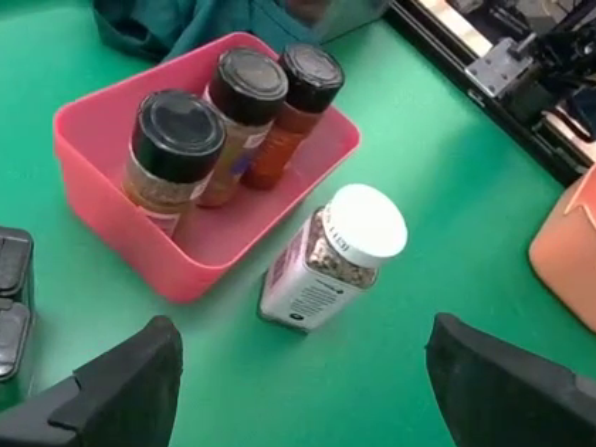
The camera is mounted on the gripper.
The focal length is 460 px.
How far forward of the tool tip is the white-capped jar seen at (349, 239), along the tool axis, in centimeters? Around 12.1 cm
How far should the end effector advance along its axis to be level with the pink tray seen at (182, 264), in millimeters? Around 130 mm
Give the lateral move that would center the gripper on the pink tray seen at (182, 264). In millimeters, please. 52 mm left
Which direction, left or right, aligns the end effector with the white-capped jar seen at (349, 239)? Right
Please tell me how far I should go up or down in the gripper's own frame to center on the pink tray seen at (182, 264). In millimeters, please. 30 mm down
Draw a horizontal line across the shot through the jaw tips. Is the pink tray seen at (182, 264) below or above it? Above
